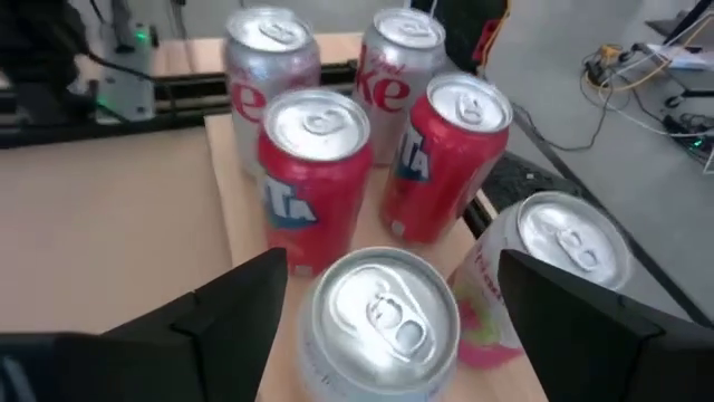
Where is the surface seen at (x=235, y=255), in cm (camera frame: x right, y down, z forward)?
(-9.4, 3.9, 26.8)

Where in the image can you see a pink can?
(559, 262)

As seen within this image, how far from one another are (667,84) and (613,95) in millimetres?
541

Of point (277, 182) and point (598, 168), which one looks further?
point (598, 168)

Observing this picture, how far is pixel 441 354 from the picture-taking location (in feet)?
0.405

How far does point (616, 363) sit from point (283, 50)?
224 mm

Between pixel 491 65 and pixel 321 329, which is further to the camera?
pixel 491 65

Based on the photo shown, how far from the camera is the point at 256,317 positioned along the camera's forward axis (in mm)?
82

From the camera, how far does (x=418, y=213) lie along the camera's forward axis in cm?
26.0

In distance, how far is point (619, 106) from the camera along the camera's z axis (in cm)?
232.3

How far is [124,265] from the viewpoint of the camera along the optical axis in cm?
30.0

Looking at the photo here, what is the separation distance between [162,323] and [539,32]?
11.201ft

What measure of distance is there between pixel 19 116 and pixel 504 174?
0.826 meters

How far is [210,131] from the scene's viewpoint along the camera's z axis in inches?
13.32

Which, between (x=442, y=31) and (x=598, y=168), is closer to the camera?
(x=442, y=31)

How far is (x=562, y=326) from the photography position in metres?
0.077

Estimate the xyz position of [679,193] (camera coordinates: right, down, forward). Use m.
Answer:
(1.661, -0.048, 1.870)

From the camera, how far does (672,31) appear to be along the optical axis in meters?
2.953
